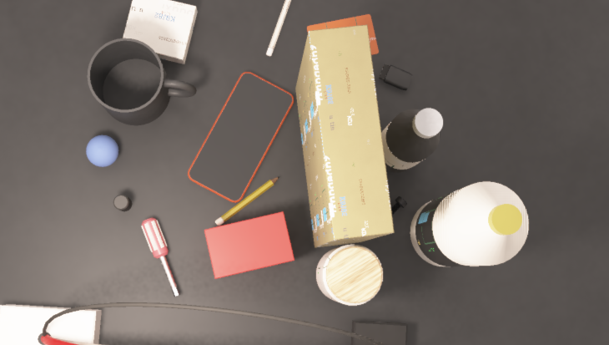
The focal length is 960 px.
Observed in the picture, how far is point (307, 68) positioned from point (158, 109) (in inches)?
10.37

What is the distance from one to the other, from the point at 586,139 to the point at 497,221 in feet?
1.283

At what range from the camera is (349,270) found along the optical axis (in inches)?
42.50

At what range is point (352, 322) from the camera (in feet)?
3.981

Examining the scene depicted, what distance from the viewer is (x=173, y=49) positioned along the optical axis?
1.213 metres

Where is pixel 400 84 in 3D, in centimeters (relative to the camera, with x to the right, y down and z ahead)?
(12.4, -11.4, 124.2)

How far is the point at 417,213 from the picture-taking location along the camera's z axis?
4.001 feet

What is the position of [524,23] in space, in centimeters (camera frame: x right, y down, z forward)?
(29.2, -19.7, 127.1)

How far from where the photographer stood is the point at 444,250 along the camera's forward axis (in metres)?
1.058

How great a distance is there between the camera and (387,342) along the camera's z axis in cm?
118.9

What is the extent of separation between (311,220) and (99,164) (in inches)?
10.80

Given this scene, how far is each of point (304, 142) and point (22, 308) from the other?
394mm

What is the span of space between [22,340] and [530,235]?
648 millimetres

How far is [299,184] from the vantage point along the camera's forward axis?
48.53 inches

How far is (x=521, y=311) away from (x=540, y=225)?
0.113 m

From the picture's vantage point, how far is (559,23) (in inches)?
50.13

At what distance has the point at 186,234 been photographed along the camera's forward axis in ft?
3.998

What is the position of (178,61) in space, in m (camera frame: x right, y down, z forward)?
(-0.162, -0.142, 1.231)
